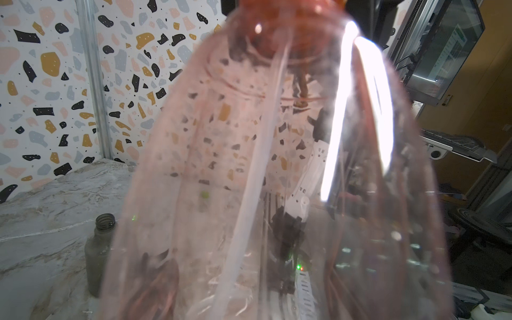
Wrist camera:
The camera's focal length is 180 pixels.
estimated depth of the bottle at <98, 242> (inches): 12
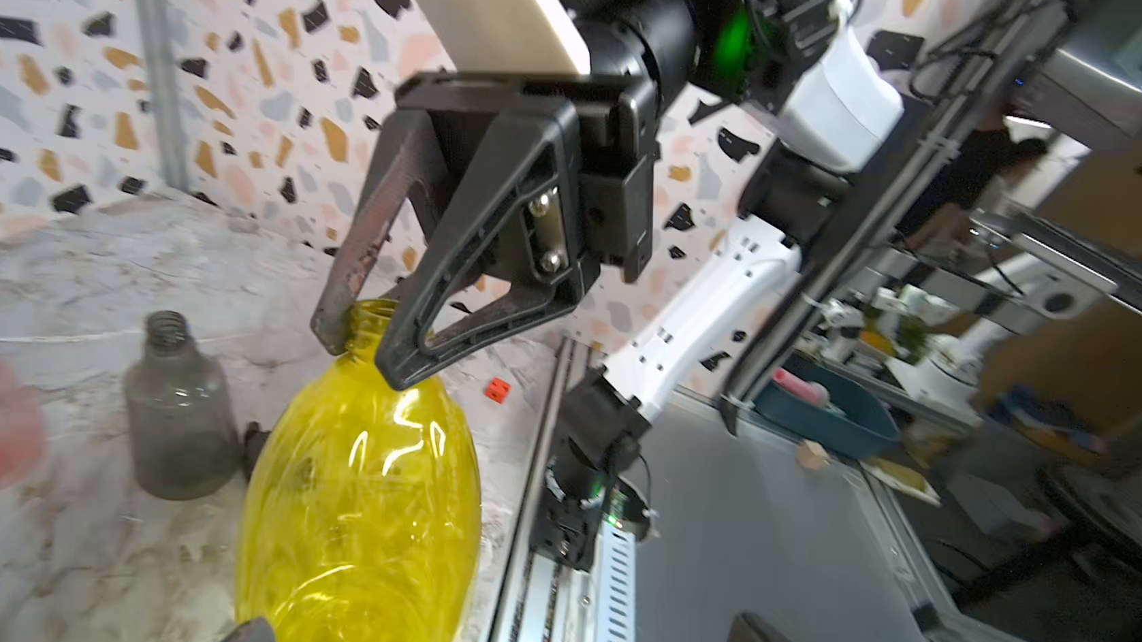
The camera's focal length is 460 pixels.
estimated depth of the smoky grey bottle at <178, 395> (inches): 14
